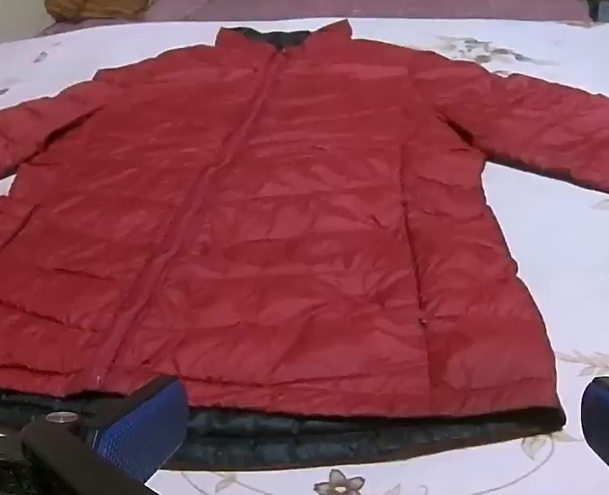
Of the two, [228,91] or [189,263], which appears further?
[228,91]

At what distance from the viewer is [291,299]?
1.167 feet

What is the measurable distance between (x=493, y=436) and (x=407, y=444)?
4.3cm

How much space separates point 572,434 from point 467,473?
0.060 meters

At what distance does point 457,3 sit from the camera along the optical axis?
69.73 inches

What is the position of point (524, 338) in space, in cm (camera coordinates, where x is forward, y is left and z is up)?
(30.8, -11.7, -5.0)

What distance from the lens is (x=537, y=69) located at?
0.668 m

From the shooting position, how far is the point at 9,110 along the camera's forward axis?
0.654 m

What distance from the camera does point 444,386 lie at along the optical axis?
293 mm

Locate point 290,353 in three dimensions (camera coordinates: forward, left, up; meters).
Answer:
(0.317, 0.008, -0.056)

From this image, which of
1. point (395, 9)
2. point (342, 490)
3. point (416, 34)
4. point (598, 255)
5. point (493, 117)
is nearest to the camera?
point (342, 490)

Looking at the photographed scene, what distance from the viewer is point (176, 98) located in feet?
2.102

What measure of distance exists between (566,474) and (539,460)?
15mm

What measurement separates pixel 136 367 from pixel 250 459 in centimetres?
8.0

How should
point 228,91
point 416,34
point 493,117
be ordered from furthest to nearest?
point 416,34 > point 228,91 > point 493,117

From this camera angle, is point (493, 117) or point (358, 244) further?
point (493, 117)

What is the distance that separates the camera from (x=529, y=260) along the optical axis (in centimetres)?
38.9

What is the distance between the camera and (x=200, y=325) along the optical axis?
1.115ft

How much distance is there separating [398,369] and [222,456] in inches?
3.97

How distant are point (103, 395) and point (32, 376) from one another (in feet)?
0.174

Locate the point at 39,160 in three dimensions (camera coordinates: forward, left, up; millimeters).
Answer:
(551, 263, 82)

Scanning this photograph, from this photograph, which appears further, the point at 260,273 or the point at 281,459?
the point at 260,273

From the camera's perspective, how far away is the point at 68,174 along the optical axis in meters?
0.523
